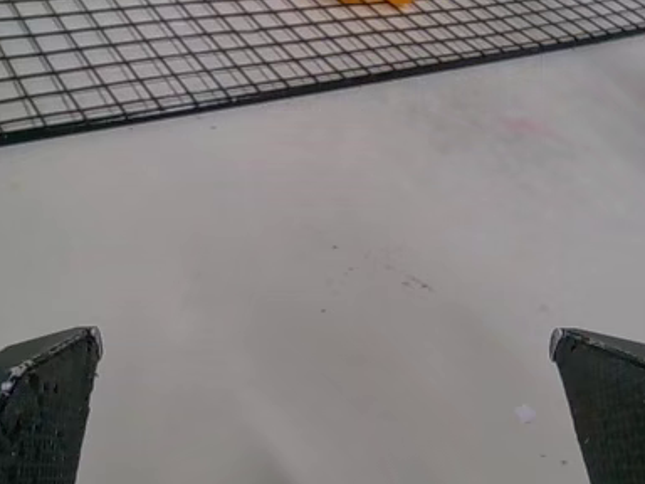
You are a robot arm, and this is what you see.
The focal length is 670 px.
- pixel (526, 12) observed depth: 34 cm
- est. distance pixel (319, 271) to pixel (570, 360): 9 cm
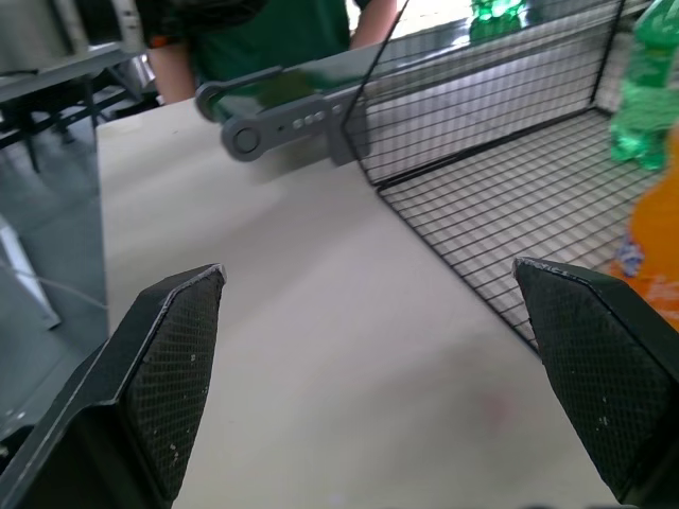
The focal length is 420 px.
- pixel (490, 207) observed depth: 33 cm
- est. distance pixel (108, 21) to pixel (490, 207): 29 cm
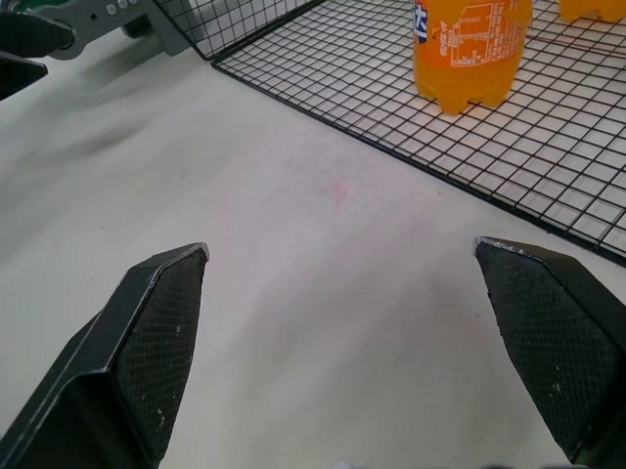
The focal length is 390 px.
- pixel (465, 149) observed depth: 21 cm
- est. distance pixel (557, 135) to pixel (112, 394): 23 cm
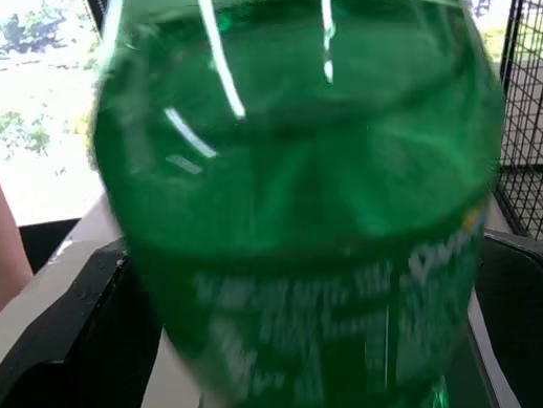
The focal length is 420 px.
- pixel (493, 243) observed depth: 8 cm
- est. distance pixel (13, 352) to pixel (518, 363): 8 cm
